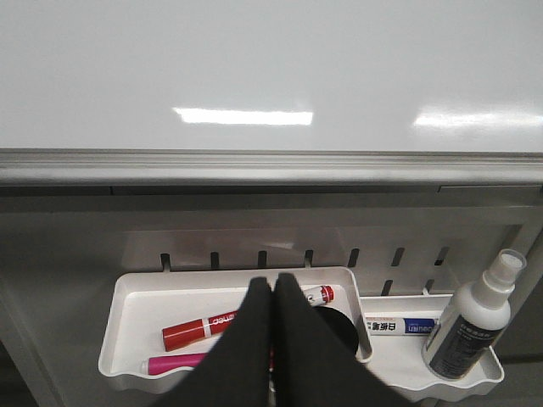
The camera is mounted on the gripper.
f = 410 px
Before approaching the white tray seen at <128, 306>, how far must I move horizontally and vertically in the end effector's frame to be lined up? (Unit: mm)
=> 118 mm left, 135 mm down.
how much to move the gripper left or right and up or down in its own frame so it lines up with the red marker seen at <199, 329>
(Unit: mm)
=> 57 mm left, 144 mm down.
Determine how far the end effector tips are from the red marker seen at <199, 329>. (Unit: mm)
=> 232 mm.
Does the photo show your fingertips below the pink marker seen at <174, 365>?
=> No.
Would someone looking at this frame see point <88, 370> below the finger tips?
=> Yes.
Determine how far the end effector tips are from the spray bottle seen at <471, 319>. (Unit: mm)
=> 247 mm.
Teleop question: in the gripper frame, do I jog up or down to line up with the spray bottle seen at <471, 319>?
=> Down.
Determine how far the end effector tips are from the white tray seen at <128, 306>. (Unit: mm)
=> 262 mm.
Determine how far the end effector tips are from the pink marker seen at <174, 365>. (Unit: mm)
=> 221 mm.
